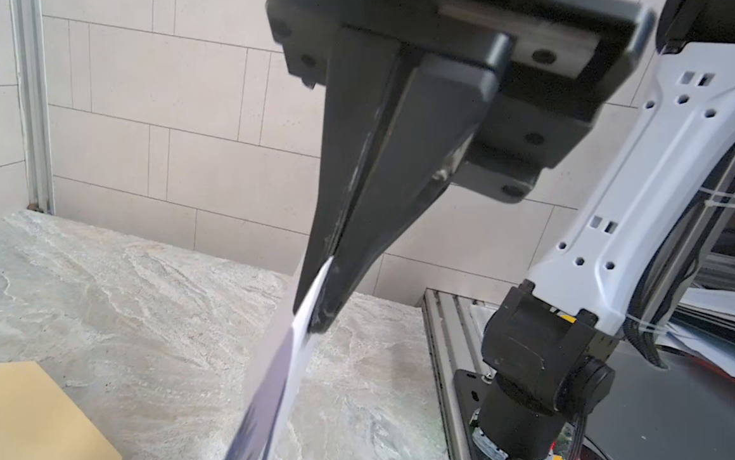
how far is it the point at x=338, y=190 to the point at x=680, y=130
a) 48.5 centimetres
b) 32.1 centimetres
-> b
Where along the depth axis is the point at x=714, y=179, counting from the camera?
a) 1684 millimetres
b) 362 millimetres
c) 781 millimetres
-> b
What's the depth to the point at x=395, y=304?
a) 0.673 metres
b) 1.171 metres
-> a
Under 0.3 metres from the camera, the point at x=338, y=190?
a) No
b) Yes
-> b
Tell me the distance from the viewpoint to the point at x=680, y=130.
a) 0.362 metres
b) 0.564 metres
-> a
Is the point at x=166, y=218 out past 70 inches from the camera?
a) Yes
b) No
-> b
